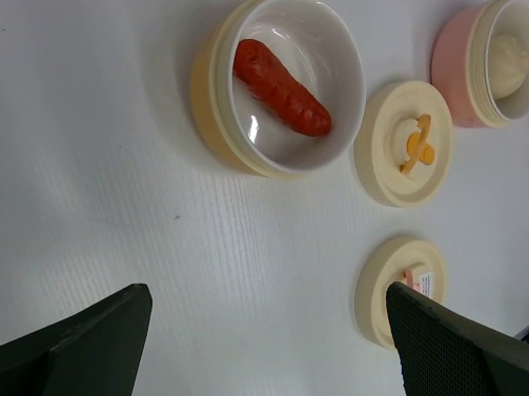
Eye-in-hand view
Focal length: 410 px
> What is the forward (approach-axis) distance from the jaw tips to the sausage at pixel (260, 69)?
0.154 m forward.
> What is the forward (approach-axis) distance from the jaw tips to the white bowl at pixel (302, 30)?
0.211 m forward.
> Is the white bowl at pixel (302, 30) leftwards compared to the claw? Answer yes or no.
No
